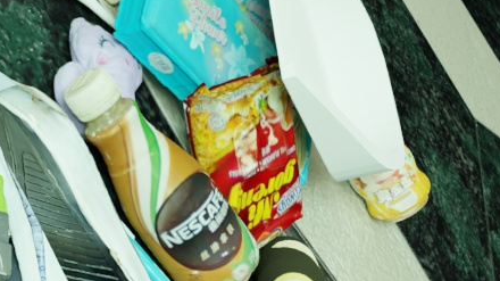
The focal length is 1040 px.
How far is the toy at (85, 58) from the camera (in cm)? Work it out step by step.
Endpoints: (71, 21), (134, 97)
Actual size ≈ 6.7 cm
Size in pixels = √((134 − 71)² + (97 − 21)²) = 99 px
Depth = focal length × actual size / size in pixels = 1040 × 6.7 / 99 = 70.4 cm
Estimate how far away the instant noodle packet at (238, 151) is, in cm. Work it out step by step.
Endpoints: (202, 85), (265, 242)
Actual size ≈ 12.0 cm
Size in pixels = √((265 − 202)² + (242 − 85)²) = 169 px
Depth = focal length × actual size / size in pixels = 1040 × 12.0 / 169 = 73.8 cm
